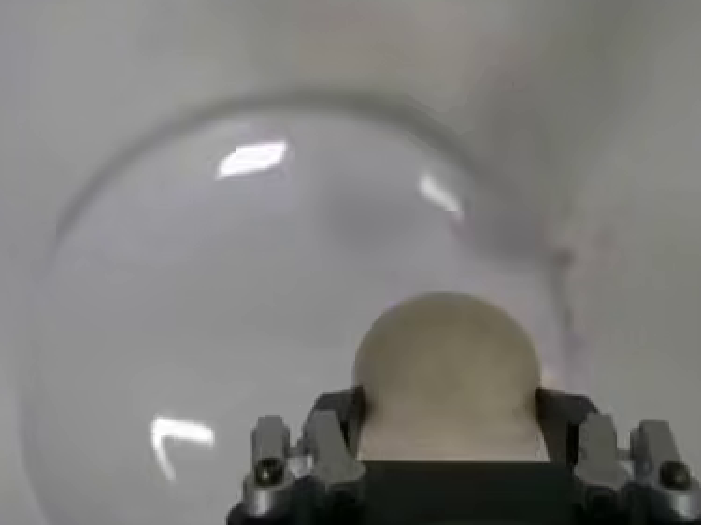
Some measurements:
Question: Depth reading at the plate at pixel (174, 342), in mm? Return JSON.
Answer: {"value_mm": 374}

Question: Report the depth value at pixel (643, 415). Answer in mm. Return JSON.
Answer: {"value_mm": 387}

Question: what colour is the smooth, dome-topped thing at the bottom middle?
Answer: beige, kind of tan

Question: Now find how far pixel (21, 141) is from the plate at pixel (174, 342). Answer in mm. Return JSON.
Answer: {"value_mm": 147}

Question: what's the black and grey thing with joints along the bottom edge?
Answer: it's a robot gripper.

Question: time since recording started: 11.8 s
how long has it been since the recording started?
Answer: it's been 11.8 seconds since the recording started.

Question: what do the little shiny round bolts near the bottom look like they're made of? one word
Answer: metal

